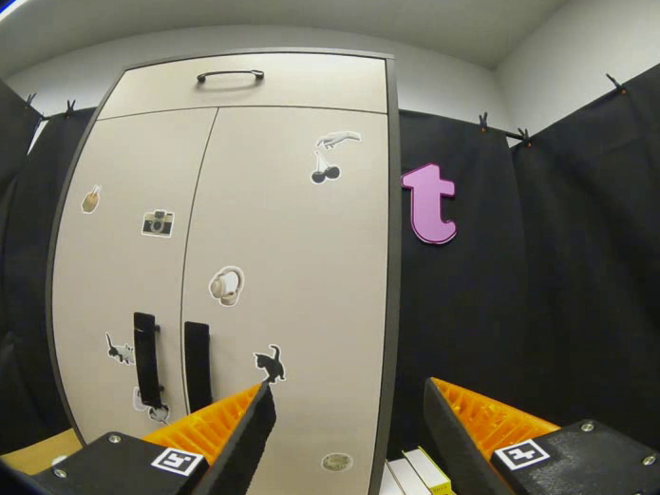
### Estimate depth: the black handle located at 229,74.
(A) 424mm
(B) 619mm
A

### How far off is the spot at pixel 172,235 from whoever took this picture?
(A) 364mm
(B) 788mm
A

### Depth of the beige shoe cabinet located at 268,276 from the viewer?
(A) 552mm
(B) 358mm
B

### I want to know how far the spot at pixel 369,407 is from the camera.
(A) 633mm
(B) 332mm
B

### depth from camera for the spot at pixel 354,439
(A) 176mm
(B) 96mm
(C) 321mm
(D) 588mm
C

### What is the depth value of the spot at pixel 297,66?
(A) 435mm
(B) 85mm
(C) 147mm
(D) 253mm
A

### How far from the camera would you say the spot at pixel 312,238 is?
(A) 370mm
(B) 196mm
A

